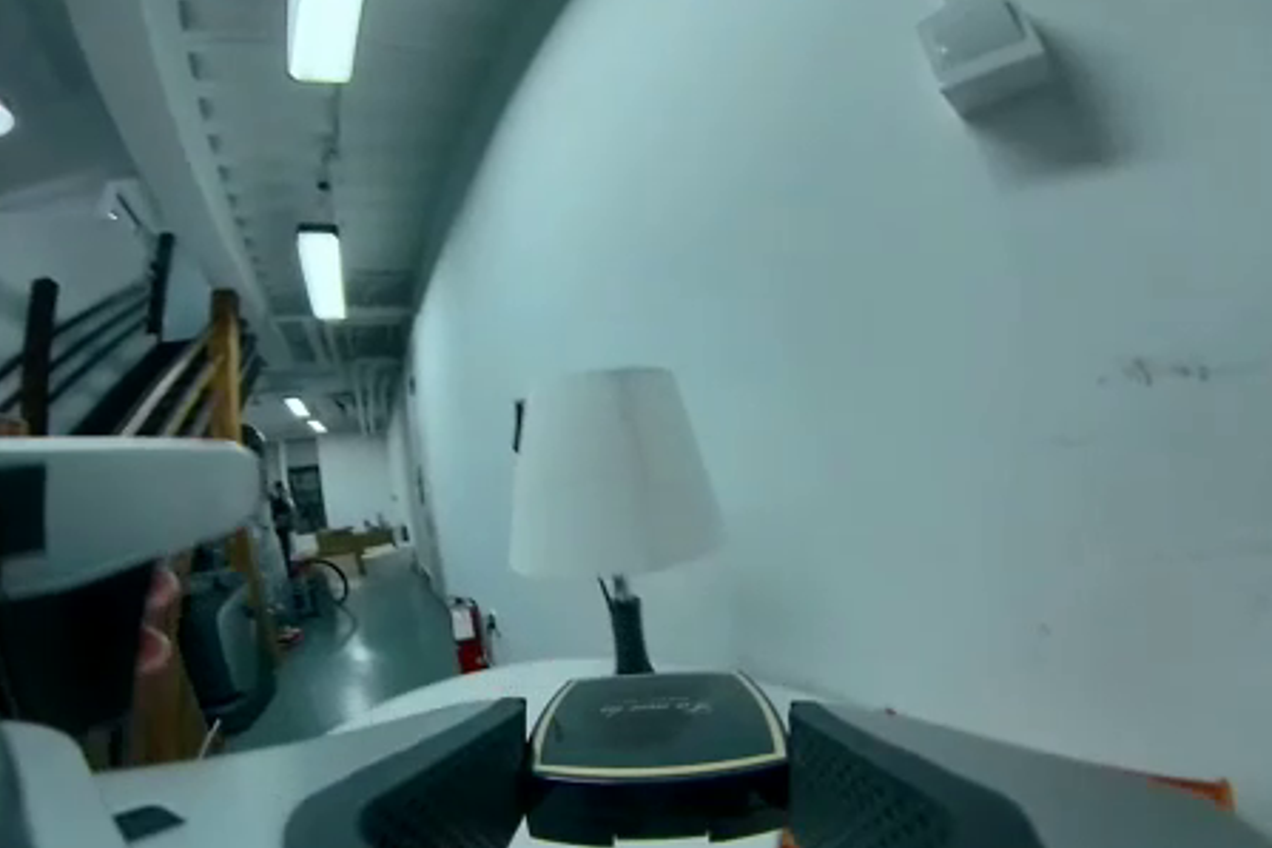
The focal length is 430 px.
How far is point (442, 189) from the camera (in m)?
1.821
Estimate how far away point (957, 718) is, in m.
0.306
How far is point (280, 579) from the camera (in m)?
2.689
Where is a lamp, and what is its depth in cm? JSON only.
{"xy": [610, 482], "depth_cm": 32.8}
